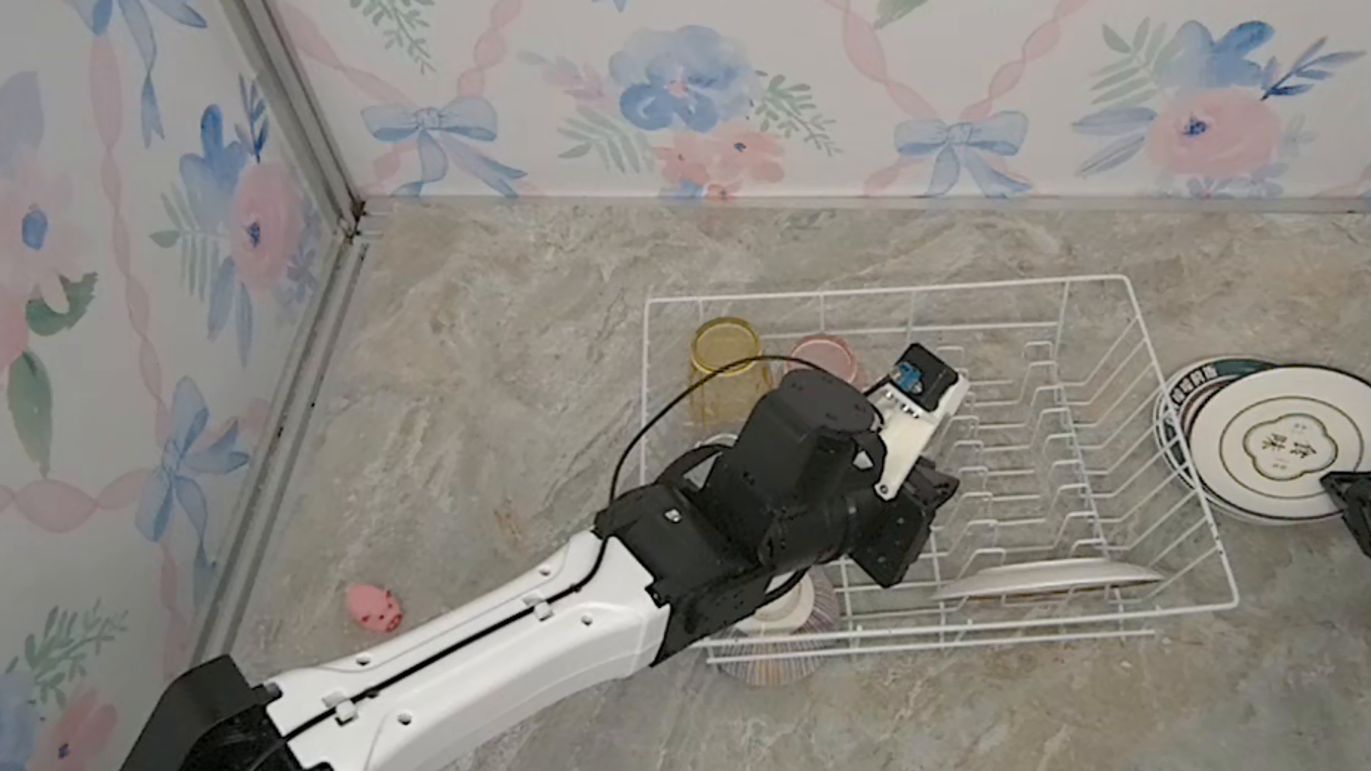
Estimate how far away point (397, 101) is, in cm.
116.2
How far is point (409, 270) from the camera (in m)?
1.175
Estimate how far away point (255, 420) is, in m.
1.096
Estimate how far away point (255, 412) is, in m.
1.094
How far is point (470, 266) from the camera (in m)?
1.175
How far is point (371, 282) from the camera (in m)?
1.169
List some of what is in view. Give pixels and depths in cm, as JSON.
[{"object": "white plate in rack", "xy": [1063, 573], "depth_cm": 81.8}, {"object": "white wire dish rack", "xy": [1084, 495], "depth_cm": 98.0}, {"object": "pink translucent plastic cup", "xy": [823, 350], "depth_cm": 96.8}, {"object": "white ribbed bowl", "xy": [790, 611], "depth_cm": 85.3}, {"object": "yellow translucent plastic cup", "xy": [724, 343], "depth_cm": 98.8}]
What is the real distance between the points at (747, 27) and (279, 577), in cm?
66.1
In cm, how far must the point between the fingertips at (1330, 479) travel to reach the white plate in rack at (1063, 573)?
29.4
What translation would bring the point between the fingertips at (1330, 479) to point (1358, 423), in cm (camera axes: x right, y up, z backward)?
3.7, 4.6, -2.6
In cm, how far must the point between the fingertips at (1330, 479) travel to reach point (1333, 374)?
10.6
